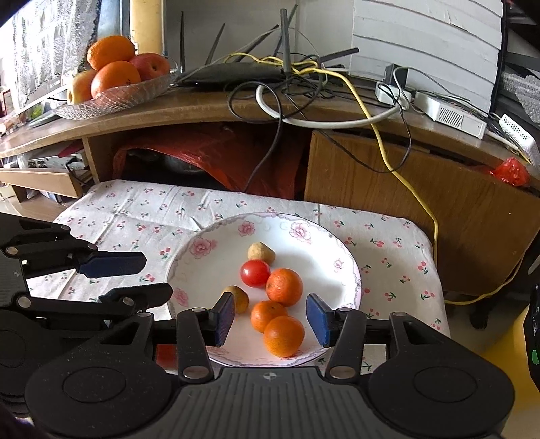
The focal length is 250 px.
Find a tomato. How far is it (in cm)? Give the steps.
Pixel: (253, 272)
Edge pixels: (240, 273), (270, 273)
Span in pixels = 270 - 240 = 30 px
Actual span ≈ 2.9 cm
Distance = focal length · actual span / span in pixels = 250 · 2.9 / 30 = 24.2 cm
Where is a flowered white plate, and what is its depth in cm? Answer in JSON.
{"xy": [207, 265], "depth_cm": 26.1}
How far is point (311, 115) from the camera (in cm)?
27.4
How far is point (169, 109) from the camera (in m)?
0.29
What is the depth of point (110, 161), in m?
0.41
